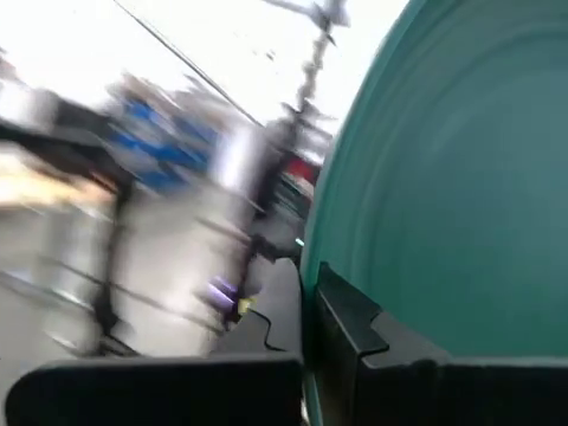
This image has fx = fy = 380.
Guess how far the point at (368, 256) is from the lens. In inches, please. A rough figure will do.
5 in.

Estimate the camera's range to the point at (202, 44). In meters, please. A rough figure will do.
3.64 m.

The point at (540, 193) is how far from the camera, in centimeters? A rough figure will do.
16 cm.

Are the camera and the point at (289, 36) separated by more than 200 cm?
Yep.

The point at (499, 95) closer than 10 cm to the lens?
Nope.

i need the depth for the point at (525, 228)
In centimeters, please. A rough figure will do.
16 cm.

